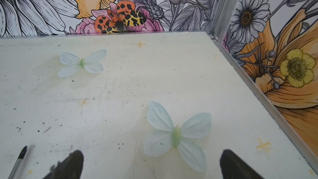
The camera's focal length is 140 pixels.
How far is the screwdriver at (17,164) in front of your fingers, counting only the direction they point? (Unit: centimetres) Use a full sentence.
The screwdriver at (17,164) lies ahead of the gripper tips, along the gripper axis, by 4.9 centimetres.
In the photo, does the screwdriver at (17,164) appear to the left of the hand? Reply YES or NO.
YES
